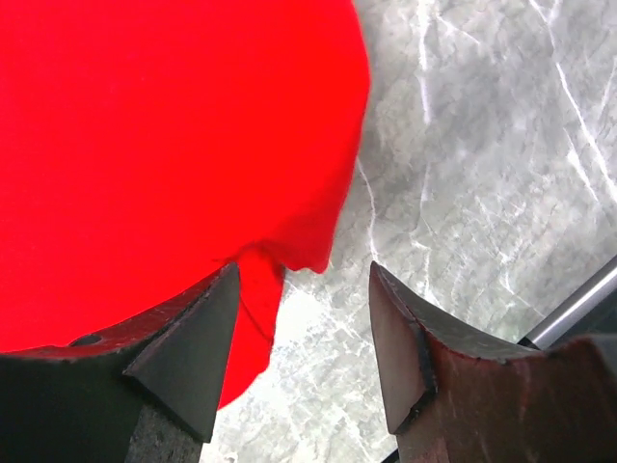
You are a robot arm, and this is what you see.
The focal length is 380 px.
The distance from the gripper fingertips to the red t-shirt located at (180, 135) is what? Use centimetres. 11.5 centimeters, roughly.
